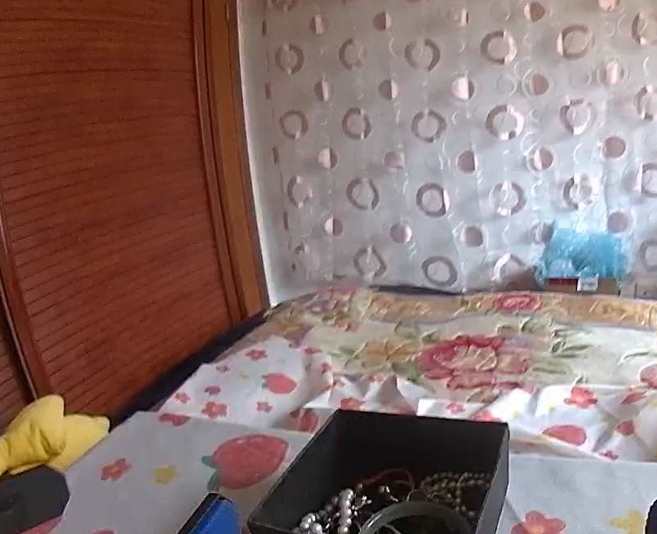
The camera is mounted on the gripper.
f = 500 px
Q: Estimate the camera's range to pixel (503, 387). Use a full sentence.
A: Pixel (503, 387) sits 96.6 cm from the camera.
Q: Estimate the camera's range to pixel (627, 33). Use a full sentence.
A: Pixel (627, 33) sits 159.4 cm from the camera.
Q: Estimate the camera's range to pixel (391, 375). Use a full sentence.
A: Pixel (391, 375) sits 110.7 cm from the camera.
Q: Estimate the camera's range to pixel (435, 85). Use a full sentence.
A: Pixel (435, 85) sits 200.1 cm from the camera.
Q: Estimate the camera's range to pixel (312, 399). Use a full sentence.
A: Pixel (312, 399) sits 101.5 cm from the camera.
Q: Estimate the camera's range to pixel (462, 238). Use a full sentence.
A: Pixel (462, 238) sits 211.9 cm from the camera.
